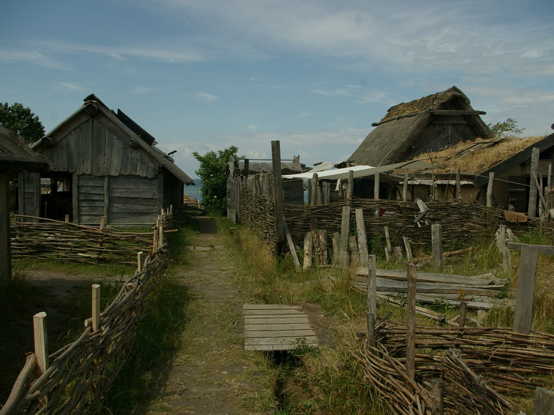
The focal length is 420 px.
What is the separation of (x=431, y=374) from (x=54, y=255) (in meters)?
7.57

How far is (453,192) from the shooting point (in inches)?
441

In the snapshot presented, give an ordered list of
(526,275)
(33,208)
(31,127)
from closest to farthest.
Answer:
(526,275) → (33,208) → (31,127)

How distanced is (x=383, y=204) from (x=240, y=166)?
39.1 feet

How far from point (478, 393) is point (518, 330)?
88 centimetres

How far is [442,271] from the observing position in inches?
286

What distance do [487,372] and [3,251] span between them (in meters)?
6.11

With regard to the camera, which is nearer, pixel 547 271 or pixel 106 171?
pixel 547 271

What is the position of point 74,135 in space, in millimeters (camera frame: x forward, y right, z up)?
(12395, -6035, 2151)

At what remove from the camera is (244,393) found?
3867 mm

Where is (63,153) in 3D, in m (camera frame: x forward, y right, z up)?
(12.33, -6.32, 1.59)

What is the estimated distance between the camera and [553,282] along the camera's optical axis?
5853 mm

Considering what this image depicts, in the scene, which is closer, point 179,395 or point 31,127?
point 179,395

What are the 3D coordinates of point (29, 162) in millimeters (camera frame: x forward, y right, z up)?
(5354, -3189, 579)

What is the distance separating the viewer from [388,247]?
837 centimetres

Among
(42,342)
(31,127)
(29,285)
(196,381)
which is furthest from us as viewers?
(31,127)

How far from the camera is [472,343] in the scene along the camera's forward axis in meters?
3.35

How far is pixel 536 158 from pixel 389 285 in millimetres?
6324

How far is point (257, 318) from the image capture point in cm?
572

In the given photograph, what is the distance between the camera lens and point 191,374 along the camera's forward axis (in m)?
4.20

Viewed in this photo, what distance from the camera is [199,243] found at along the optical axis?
12.6 meters

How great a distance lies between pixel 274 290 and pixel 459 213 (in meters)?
4.81

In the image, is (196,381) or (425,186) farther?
(425,186)
